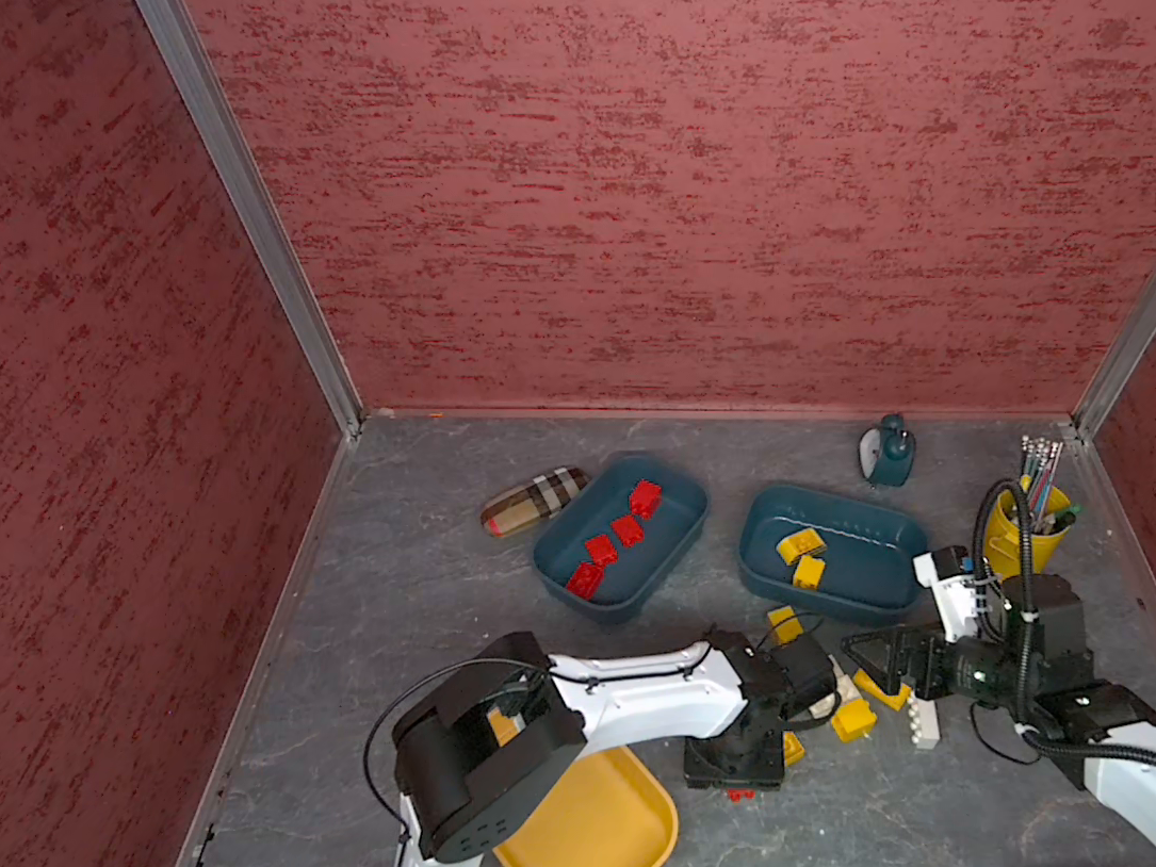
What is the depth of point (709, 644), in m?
0.639
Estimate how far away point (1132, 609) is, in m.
1.036
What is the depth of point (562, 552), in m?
1.067
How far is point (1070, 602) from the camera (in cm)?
65.1
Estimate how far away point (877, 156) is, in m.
0.946
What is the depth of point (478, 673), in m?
0.512
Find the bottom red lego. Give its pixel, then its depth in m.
(646, 497), 1.107 m
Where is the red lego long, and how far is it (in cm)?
(586, 576), 101.9 cm
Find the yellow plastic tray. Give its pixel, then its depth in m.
(589, 847), 0.836 m
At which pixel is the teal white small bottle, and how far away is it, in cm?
(886, 452), 110.3 cm
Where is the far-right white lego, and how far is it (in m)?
(922, 714), 0.906 m
